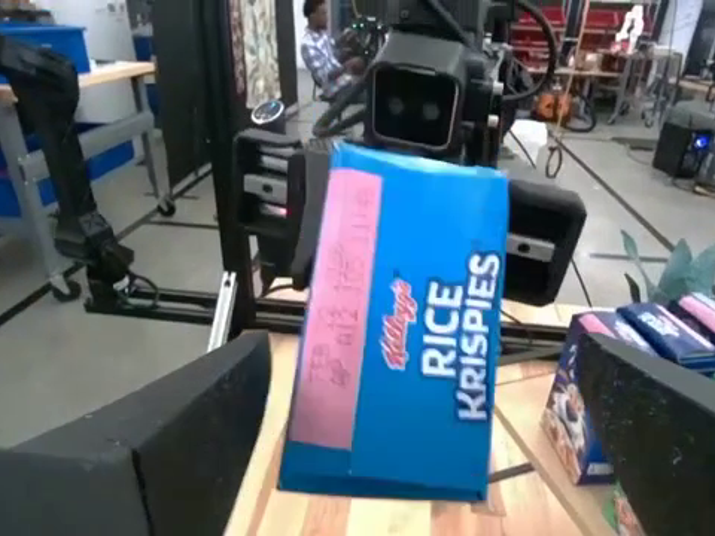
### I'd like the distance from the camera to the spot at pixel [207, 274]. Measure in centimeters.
260.8

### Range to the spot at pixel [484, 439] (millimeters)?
98

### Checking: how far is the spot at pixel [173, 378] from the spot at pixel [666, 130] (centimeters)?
537.3

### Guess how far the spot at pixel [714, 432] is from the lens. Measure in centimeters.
6.7

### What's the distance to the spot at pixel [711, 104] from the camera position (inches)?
180.8

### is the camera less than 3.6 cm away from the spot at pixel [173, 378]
No

